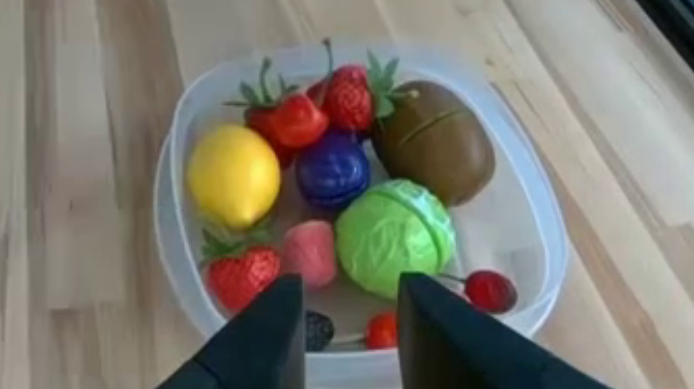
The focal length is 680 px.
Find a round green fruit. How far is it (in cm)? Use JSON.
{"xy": [396, 226], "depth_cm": 29.0}
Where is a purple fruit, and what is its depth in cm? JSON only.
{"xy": [332, 162], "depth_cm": 31.4}
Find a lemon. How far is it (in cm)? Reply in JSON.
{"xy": [230, 164], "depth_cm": 30.6}
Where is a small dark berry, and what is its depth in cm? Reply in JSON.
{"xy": [322, 325], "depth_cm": 30.0}
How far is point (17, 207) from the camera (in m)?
0.331
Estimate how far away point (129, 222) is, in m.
0.332
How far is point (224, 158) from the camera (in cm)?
30.7
